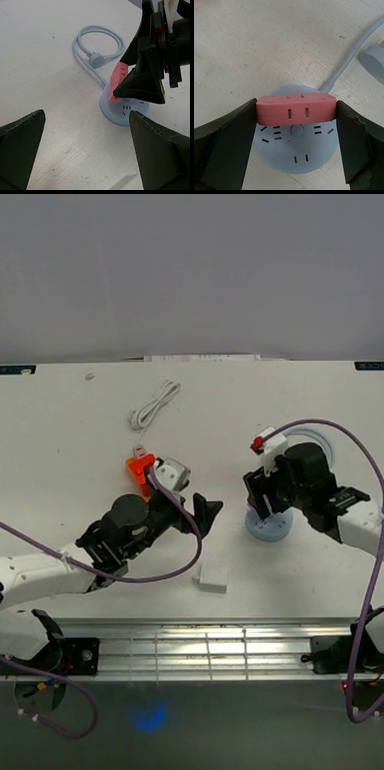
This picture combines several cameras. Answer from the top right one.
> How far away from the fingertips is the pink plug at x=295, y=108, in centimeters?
2.1 centimeters
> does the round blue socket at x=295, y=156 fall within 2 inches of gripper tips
No
